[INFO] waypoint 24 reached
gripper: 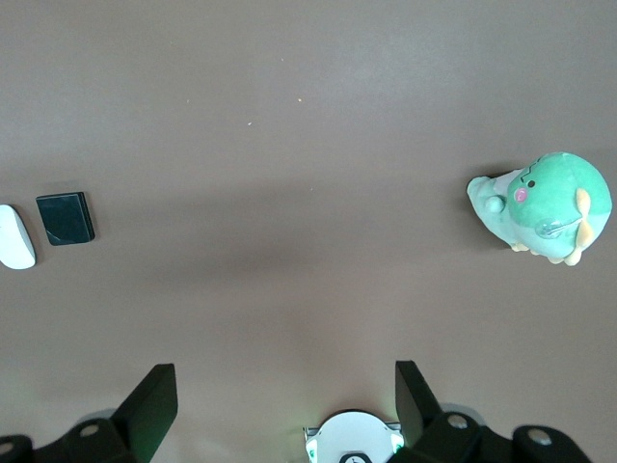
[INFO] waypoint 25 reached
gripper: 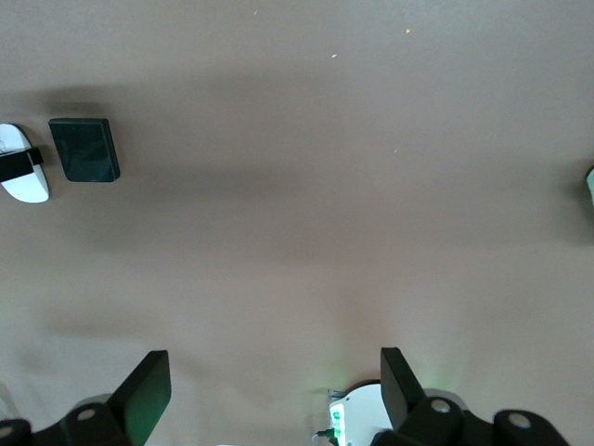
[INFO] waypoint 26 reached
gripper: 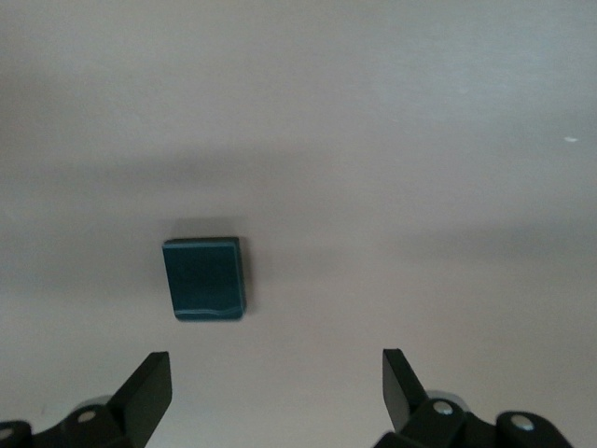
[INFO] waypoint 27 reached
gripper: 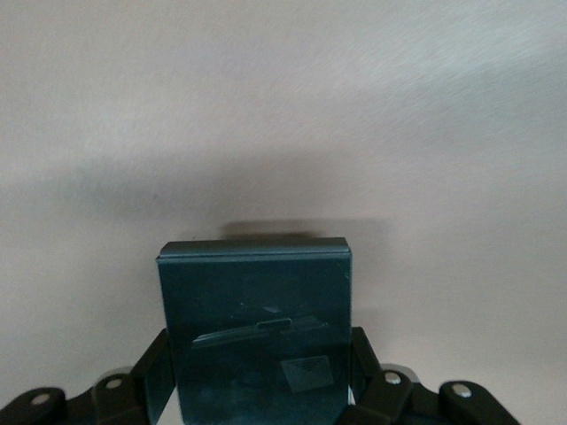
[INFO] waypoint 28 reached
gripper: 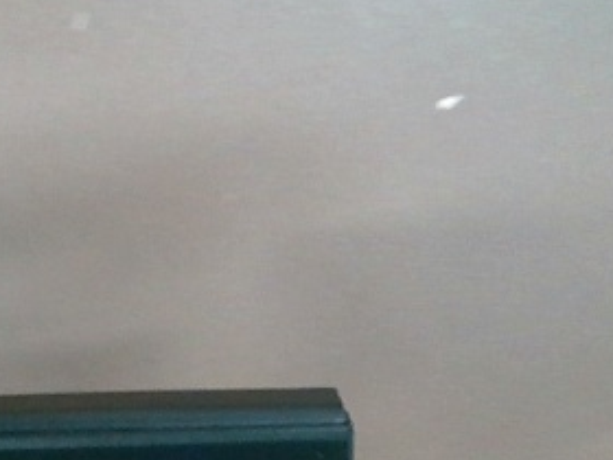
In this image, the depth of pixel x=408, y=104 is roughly 23 cm.
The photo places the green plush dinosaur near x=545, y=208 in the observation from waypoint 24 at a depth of 42 cm.
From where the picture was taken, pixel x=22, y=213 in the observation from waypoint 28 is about 23 cm away.
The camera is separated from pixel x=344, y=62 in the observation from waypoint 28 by 23 cm.
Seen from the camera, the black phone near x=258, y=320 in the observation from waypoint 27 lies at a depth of 13 cm.
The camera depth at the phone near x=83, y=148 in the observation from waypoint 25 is 47 cm.
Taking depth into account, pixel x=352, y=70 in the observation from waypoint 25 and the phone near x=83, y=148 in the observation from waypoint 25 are 36 cm apart.
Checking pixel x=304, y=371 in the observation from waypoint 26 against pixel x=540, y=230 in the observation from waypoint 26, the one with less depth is pixel x=540, y=230 in the observation from waypoint 26.
